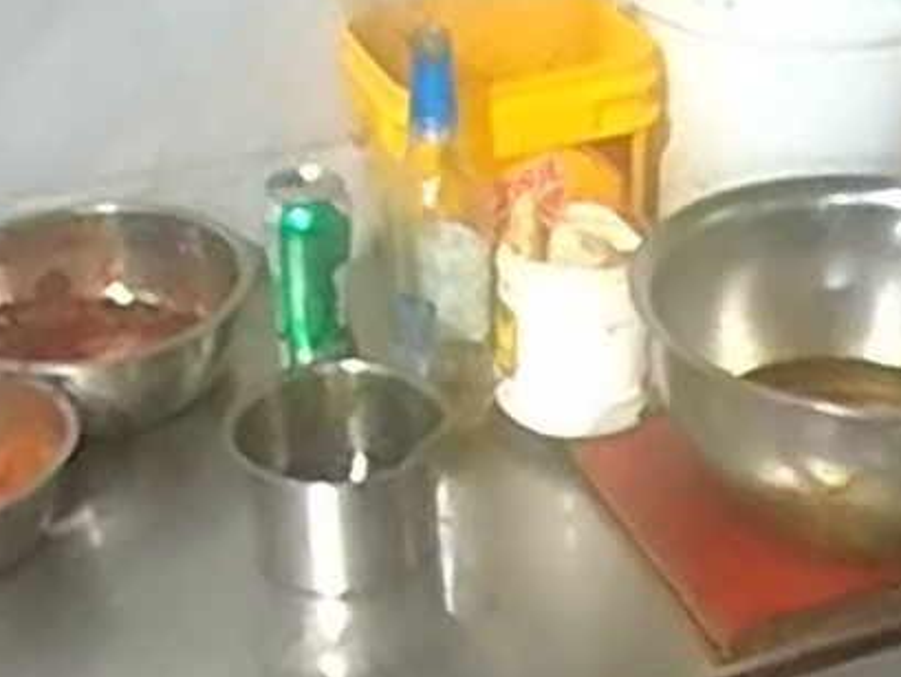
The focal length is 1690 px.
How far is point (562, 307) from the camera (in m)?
1.133
